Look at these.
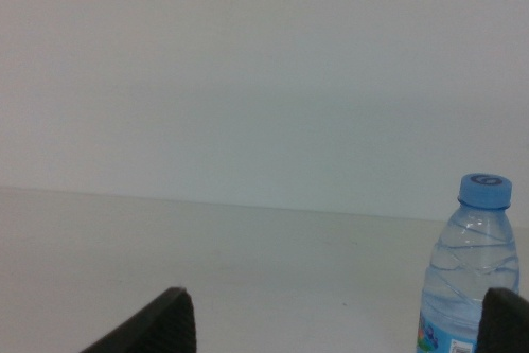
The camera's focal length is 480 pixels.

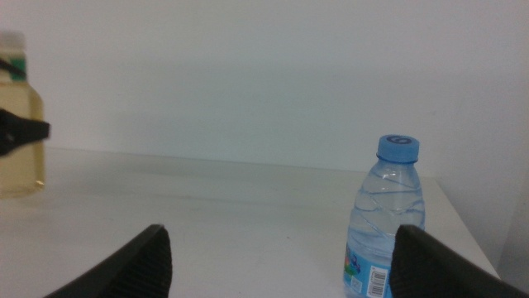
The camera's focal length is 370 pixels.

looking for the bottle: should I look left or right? right
